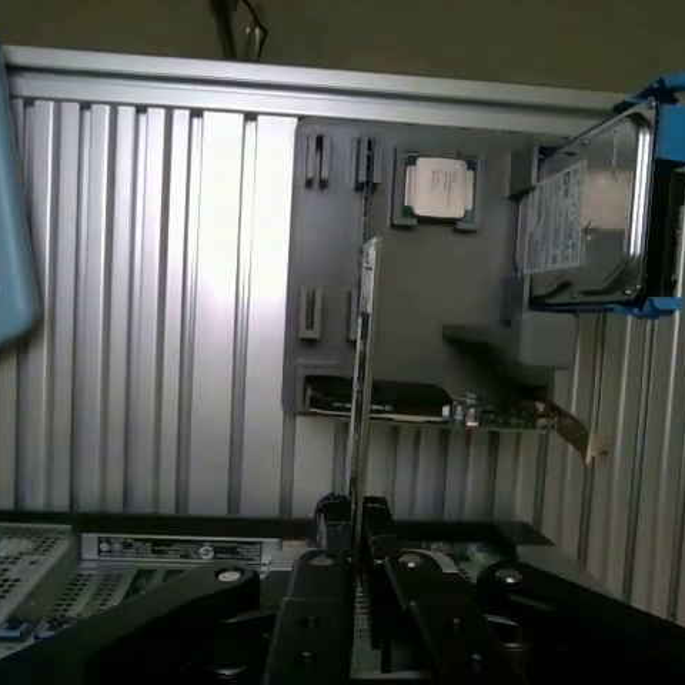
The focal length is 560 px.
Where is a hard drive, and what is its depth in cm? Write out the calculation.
Position in the image: (601, 213)
Edges: (601, 124), (601, 304)
Size in pixels = 304 - 124 = 180 px
Physical size ≈ 10.0 cm
Distance from the camera = focal length · physical size / size in pixels = 560 · 10.0 / 180 = 31.1 cm
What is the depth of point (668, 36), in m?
1.271
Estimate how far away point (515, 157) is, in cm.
40.2
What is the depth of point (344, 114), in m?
0.407
